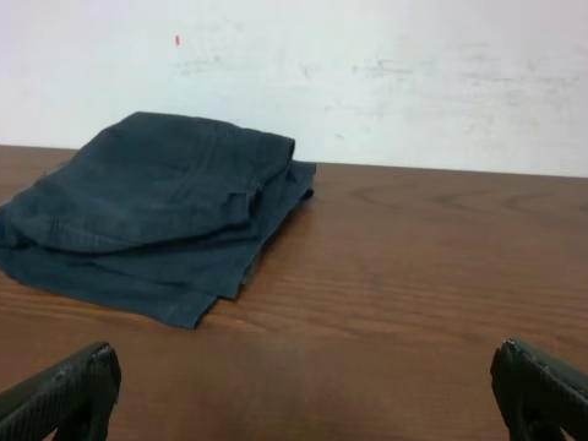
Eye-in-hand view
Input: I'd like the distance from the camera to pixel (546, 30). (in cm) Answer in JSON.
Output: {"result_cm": 50.0}
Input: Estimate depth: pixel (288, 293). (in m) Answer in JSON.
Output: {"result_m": 0.360}
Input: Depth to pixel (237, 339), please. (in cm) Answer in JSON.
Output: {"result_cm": 31.3}
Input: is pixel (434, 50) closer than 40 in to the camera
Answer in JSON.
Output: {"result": true}
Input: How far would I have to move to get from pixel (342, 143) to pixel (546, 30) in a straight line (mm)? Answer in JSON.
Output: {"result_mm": 303}
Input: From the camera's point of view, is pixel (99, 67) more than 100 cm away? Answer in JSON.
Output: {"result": false}
